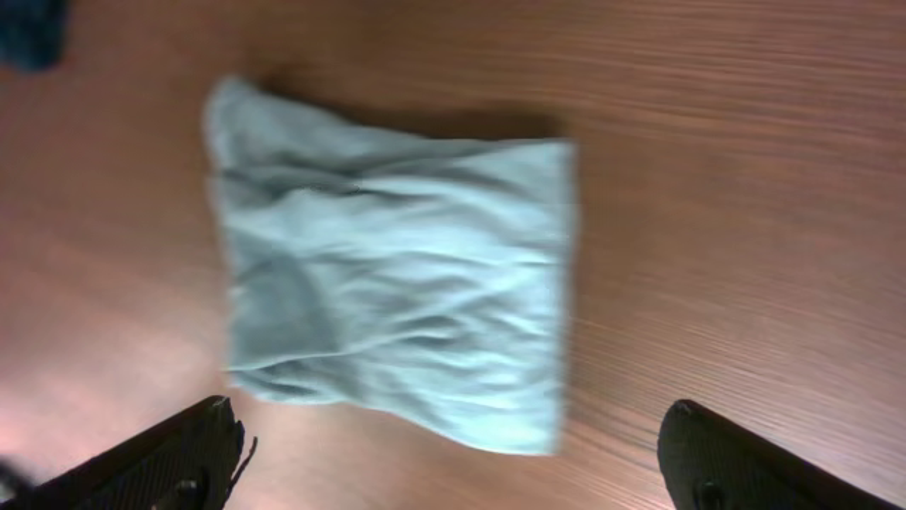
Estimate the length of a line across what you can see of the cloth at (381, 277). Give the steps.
Physical size ≈ 15.6 cm
Endpoints: (357, 403), (409, 134)
Size in pixels = √((409 - 357)² + (403 - 134)²) = 274 px
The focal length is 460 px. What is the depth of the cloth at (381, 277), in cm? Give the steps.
Distance from the camera = focal length · physical size / size in pixels = 460 · 15.6 / 274 = 26.2 cm
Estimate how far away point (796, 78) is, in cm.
20.1
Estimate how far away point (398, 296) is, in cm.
25.0
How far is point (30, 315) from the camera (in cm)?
49.2
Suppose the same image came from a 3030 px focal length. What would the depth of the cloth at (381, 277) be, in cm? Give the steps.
Distance from the camera = focal length · physical size / size in pixels = 3030 · 15.6 / 274 = 172.5 cm
